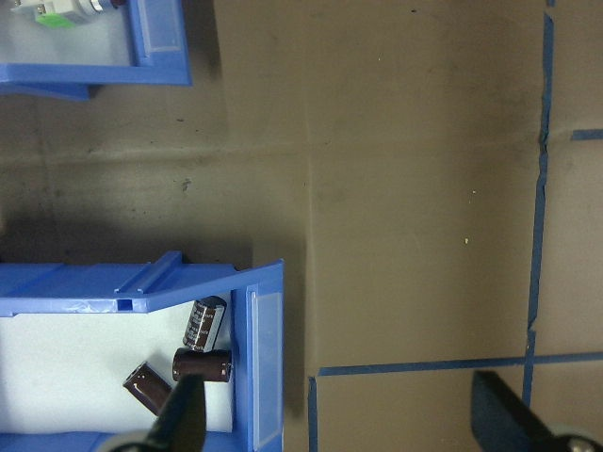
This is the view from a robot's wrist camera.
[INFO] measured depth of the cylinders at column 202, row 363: 16 in
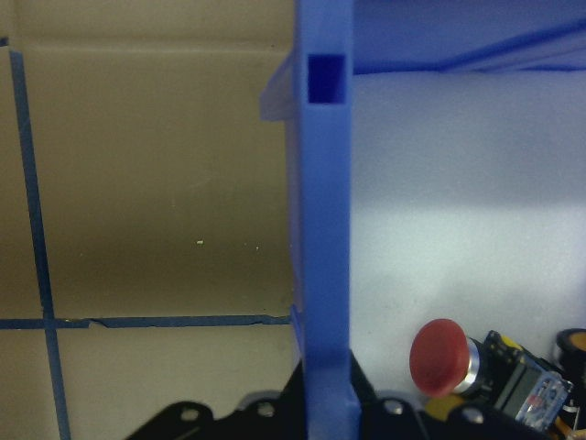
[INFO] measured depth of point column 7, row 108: 13 in
